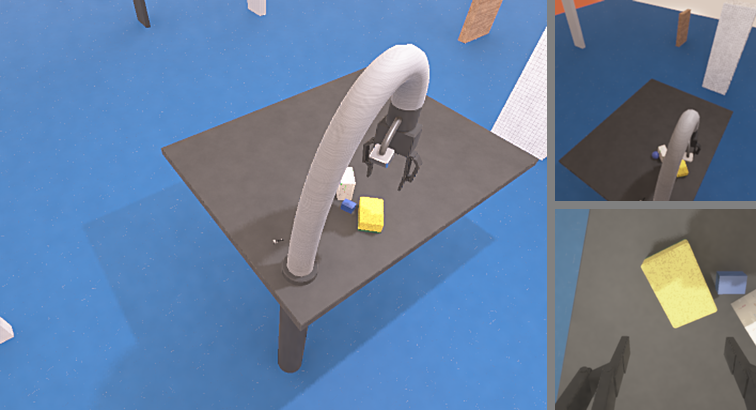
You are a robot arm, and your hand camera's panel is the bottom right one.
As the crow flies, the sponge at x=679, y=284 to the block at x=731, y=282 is 6.8cm.
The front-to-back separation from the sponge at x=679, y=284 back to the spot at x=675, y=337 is 7.6cm.
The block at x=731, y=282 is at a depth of 27.1cm.
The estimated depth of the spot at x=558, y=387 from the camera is 125.0cm.
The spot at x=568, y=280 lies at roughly 97.0cm from the camera.
